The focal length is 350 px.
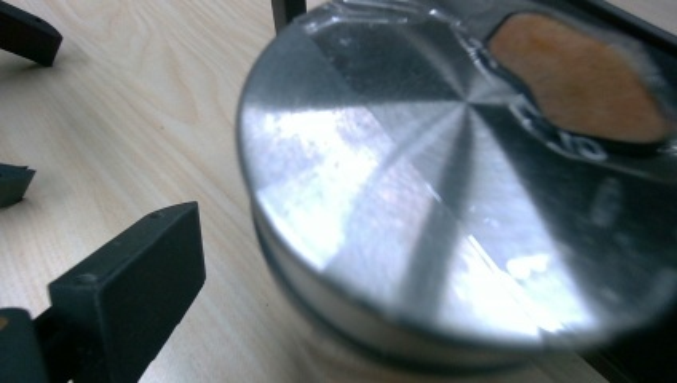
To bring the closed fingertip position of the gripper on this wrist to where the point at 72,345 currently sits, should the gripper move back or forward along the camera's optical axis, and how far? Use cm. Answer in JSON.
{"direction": "back", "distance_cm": 5.6}

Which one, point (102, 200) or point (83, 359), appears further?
point (102, 200)

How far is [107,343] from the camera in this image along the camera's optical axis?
0.186 feet

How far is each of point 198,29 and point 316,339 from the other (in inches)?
10.15

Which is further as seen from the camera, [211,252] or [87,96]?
[87,96]

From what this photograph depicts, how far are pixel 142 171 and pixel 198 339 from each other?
0.110 metres

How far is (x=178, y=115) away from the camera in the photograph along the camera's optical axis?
235 millimetres

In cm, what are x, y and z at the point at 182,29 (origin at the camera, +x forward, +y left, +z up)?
(28.3, 12.7, 13.3)

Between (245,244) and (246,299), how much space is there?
0.029 metres

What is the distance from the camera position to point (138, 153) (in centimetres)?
21.8

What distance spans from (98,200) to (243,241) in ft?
0.296

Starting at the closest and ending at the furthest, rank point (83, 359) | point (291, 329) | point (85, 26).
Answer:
point (83, 359) < point (291, 329) < point (85, 26)

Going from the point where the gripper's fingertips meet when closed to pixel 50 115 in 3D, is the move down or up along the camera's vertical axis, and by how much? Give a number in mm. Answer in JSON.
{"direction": "up", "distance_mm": 57}

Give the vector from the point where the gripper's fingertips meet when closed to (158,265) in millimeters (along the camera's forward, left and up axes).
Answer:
(-43, 45, -8)

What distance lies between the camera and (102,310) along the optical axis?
2.18 inches

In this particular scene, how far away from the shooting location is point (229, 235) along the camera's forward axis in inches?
7.48

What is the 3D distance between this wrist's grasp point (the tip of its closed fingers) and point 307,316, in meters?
0.081

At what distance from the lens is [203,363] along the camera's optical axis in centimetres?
15.8

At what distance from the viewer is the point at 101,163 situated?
8.35 inches

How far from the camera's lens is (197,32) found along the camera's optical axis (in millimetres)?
281

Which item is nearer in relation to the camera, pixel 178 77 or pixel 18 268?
pixel 18 268

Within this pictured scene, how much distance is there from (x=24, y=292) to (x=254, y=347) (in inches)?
4.63

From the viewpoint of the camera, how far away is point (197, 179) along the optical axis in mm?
209

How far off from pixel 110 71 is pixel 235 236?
0.170 metres

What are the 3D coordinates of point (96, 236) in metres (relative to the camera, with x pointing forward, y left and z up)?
(0.187, 0.131, -0.025)

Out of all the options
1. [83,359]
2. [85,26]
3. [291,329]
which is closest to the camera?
[83,359]

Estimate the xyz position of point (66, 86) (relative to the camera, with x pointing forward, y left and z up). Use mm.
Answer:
(243, 192, 74)
